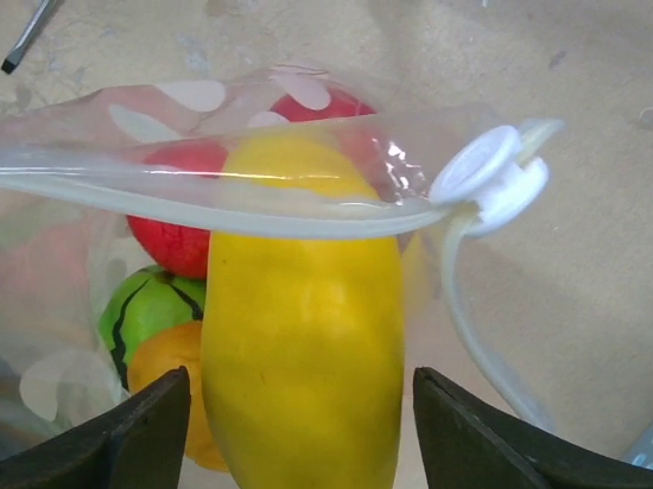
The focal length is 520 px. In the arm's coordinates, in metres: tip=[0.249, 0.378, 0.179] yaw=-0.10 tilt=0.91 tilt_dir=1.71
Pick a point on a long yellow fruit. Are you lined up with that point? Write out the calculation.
Long yellow fruit: pixel (306, 357)
Going straight down, the gripper lands at: (302, 383)
Gap right in the picture ≈ 0.007 m
Gap up in the picture ≈ 0.008 m
Picture right, in the arm's axes = (cos(yaw), sin(yaw)) = (cos(-0.10), sin(-0.10)) = (0.995, -0.100)
Picture up, in the arm's axes = (-sin(yaw), cos(yaw)) = (0.100, 0.995)
Move = gap right · picture right + gap up · picture up = 0.007 · (0.995, -0.100) + 0.008 · (0.100, 0.995) = (0.008, 0.007) m
Goal = tip + move = (0.249, 0.378) + (0.008, 0.007) = (0.257, 0.385) m
Length of the move = √(0.008² + 0.007²) = 0.011 m
Lined up (within 0.02 m)? 0.011 < 0.02, so yes
